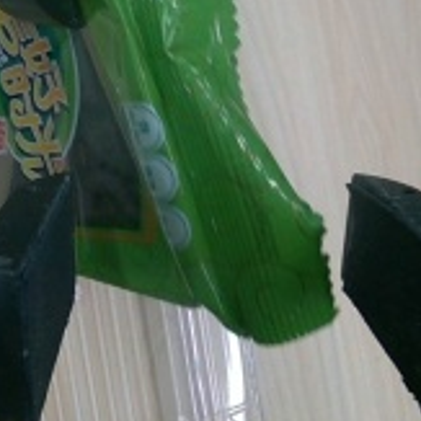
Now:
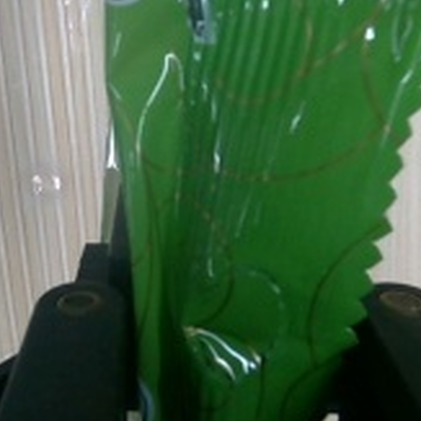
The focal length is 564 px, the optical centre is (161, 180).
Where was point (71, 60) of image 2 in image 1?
hidden
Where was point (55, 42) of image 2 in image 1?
hidden
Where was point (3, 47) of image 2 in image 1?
hidden
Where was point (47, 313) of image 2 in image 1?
on the gripper
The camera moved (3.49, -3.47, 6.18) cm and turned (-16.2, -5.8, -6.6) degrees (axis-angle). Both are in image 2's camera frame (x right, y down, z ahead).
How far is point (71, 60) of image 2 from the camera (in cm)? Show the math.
Match in image 1: hidden, so can't triangulate
Depth by eye ≈ 27.0 cm
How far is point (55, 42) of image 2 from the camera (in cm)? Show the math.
Match in image 1: hidden, so can't triangulate
Depth by eye ≈ 26.6 cm
